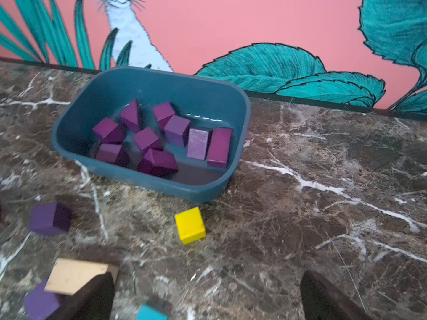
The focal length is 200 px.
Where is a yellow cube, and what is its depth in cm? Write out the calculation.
Location: (190, 225)
Edges: (177, 229), (203, 222)
Size in the image = sqrt((203 - 177)^2 + (229 - 222)^2) = 27 px
Real size ≈ 3.1 cm
Depth = focal length * real size / size in the image = 200 * 3.1 / 27 = 23.0 cm
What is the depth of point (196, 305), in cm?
21.6
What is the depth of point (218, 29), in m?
0.330
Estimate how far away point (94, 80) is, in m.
0.303
